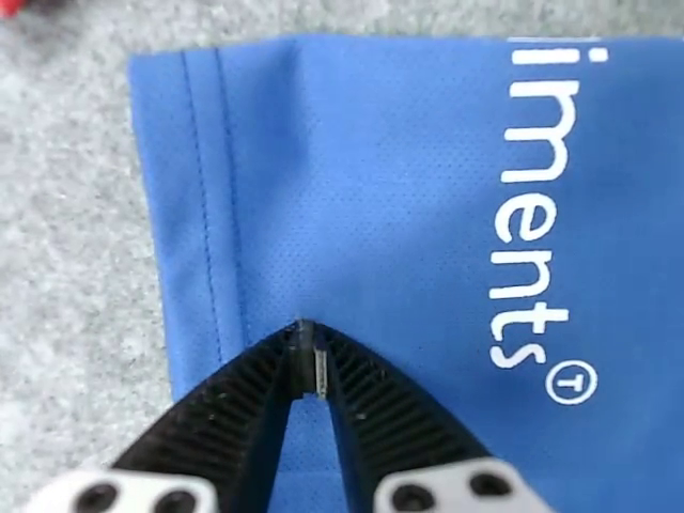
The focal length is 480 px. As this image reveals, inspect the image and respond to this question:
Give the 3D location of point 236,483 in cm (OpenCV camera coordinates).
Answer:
(-1.5, 3.7, 7.8)

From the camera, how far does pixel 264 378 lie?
104 millimetres

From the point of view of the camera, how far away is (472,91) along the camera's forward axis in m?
0.103

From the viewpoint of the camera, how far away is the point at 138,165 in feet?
0.366

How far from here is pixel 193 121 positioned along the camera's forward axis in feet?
0.347

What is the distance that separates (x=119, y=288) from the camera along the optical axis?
0.388ft

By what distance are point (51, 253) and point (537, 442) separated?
0.126 metres

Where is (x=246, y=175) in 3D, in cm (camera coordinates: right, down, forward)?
(-1.9, -1.7, 10.8)

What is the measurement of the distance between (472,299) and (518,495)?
4.8 centimetres

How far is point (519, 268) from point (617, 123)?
3.7 cm

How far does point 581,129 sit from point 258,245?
0.075 meters

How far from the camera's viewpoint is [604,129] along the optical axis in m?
0.105

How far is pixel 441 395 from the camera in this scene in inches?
4.66

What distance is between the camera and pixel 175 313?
4.64 inches

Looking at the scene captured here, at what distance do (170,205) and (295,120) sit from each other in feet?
0.112

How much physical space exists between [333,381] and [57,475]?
0.085 metres

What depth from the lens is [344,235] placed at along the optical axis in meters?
0.111

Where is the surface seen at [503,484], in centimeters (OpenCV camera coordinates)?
(2.7, 3.6, 7.5)
